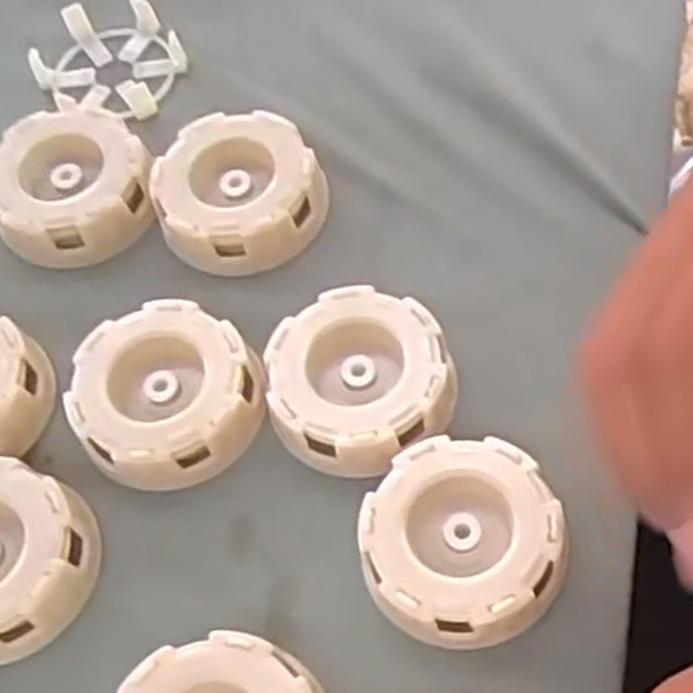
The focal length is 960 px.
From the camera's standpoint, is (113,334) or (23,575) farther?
(113,334)

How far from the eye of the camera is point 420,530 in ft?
0.961

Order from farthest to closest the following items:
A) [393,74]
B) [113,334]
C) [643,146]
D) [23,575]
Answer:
[393,74]
[643,146]
[113,334]
[23,575]

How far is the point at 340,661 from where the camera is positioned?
28.4 cm

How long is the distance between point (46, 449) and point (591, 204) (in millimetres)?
211

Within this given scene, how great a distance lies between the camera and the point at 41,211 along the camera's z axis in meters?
0.365

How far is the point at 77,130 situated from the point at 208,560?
177 millimetres

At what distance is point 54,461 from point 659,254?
0.216 m

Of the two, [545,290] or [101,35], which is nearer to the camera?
[545,290]

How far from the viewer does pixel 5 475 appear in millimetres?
312

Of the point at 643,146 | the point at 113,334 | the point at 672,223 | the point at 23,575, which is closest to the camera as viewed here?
the point at 672,223

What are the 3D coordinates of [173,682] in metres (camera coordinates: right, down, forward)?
(-0.048, 0.094, 0.268)

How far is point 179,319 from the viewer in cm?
33.3

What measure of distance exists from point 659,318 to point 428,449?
4.55 inches

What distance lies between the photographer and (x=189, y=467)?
12.52 inches

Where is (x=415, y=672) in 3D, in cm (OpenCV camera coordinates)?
(2.0, 9.8, 28.1)

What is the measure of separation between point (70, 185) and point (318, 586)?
18.1 cm

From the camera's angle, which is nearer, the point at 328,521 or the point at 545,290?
the point at 328,521

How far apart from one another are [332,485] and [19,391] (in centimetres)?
10.7

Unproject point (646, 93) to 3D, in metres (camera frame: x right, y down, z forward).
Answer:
(0.118, -0.099, 0.381)

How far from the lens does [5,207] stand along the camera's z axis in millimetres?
367

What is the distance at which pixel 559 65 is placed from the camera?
39.9 cm

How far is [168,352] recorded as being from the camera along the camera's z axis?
0.335m
